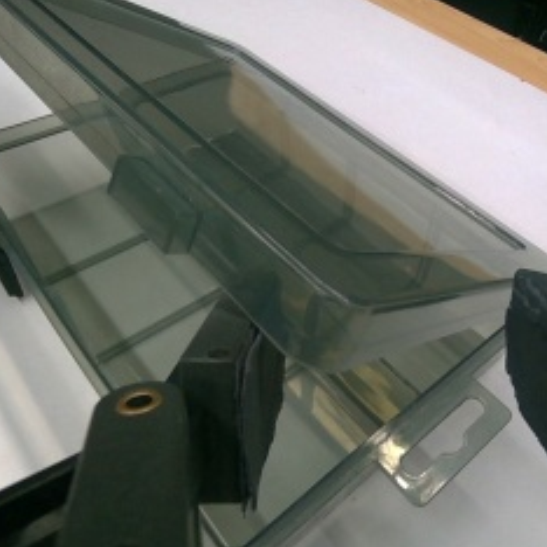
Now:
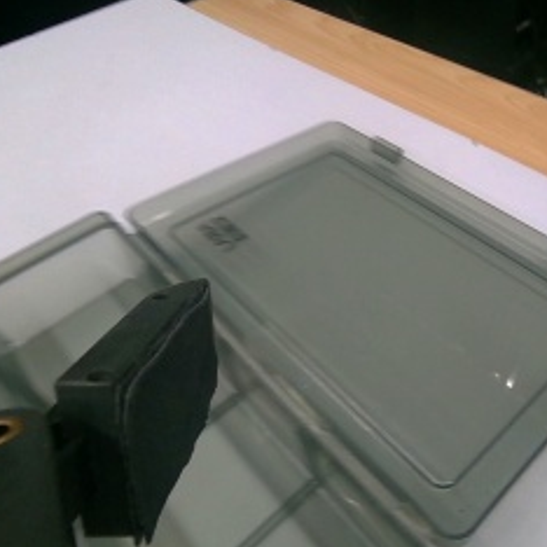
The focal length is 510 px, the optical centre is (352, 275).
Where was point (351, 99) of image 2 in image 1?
[413, 34]
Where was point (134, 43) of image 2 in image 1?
out of view
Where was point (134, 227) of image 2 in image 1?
hidden
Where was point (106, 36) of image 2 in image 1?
out of view
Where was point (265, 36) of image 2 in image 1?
out of view
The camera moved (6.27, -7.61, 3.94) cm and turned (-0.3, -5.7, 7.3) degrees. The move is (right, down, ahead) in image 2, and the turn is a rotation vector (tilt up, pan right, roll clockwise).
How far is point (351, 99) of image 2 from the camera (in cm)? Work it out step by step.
In image 1: (413, 34)
Lens distortion: small
With the camera's turn undone = (413, 34) rotated by (0.3, 5.7, -7.3) degrees = (433, 18)
Disparity in x = 433 - 351 = 82 px
Pixels from centre = 433 - 352 = 81 px
Depth = (focal length * move right - pixels from centre * move ahead) / disparity = (510 * 6.27 - 81 * 3.94) / 82 = (3197.7 - 319.14) / 82 = 2878.56 / 82 = 35.1 cm
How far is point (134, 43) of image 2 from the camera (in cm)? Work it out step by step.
In image 1: out of view, so can't triangulate
Depth by eye: about 43.1 cm
